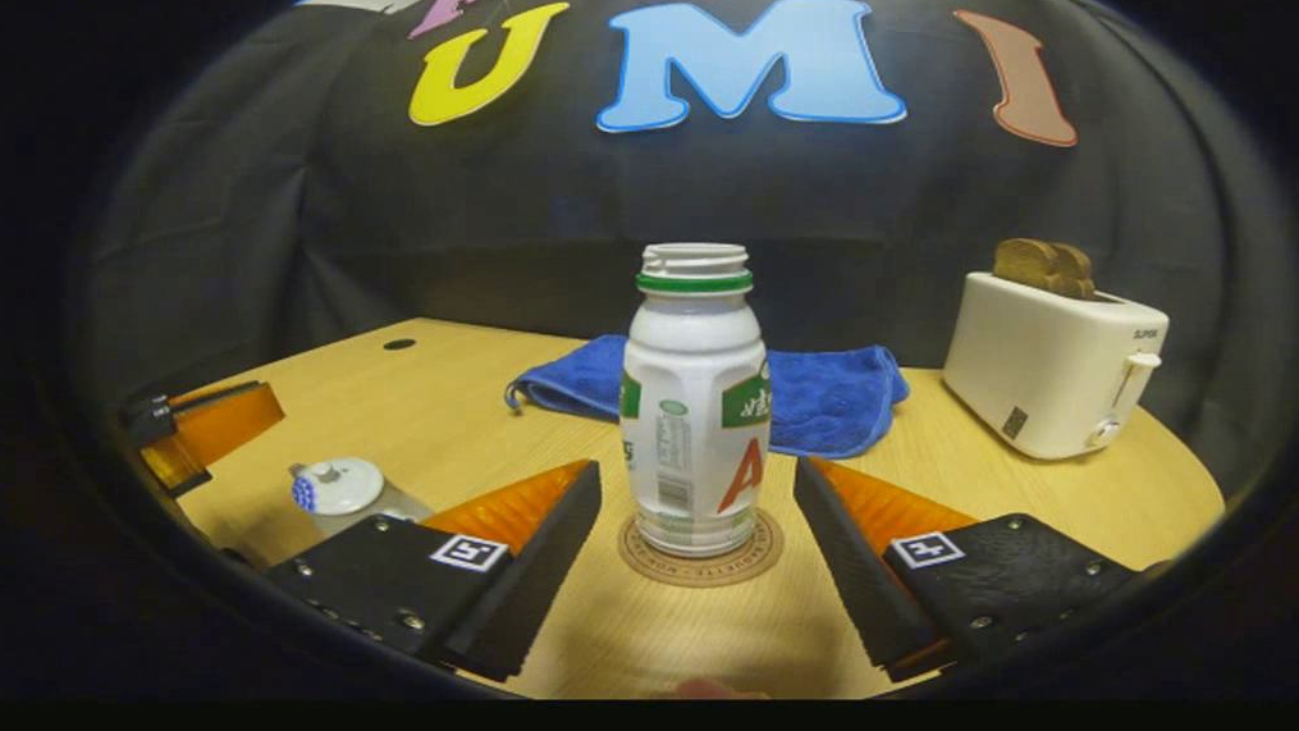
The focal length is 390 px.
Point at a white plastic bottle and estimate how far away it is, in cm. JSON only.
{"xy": [696, 383], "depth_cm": 12.7}
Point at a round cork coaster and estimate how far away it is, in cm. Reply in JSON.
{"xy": [690, 572], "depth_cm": 16.1}
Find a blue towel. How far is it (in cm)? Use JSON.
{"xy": [838, 389], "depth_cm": 33.0}
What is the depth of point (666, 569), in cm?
16.5
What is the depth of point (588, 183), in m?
0.470
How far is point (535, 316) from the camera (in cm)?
59.8
